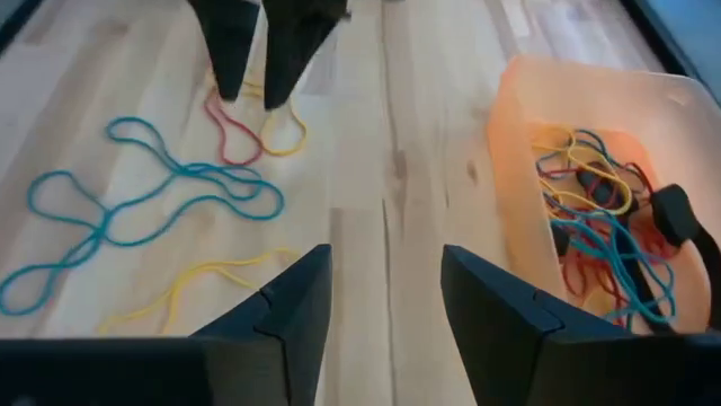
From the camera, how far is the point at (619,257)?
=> Roughly 27.4 cm.
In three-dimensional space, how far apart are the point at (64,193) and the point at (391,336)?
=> Roughly 27.0 cm.
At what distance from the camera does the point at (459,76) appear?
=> Roughly 40.2 cm.
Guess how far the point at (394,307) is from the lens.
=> Roughly 26.3 cm.
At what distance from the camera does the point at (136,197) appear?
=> Roughly 28.6 cm.
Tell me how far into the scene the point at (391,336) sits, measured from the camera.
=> Roughly 25.2 cm.
